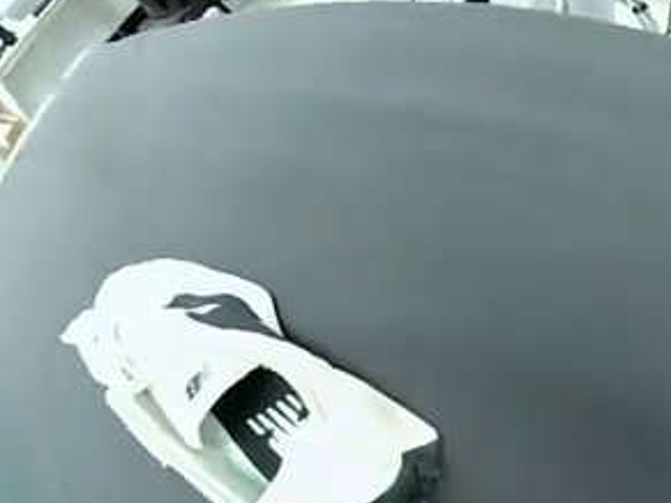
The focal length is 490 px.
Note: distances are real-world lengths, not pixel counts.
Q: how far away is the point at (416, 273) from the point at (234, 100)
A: 299 mm
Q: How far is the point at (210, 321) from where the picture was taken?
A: 261 mm
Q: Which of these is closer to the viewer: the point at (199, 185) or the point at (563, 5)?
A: the point at (199, 185)
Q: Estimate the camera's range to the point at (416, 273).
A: 298 mm
